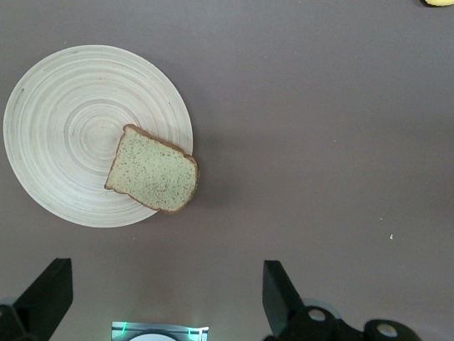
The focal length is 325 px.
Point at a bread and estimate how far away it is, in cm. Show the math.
Location: (152, 168)
Opposite edges: (116, 155), (194, 191)
Apparent size = √((194 − 116)² + (191 − 155)²) = 86 px
Actual size ≈ 14.0 cm
Distance from the camera = focal length × actual size / apparent size = 325 × 14.0 / 86 = 52.9 cm
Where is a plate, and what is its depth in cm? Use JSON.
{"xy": [70, 123], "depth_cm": 53.1}
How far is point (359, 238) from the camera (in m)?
0.602
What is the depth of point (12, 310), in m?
0.108
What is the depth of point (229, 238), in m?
0.598
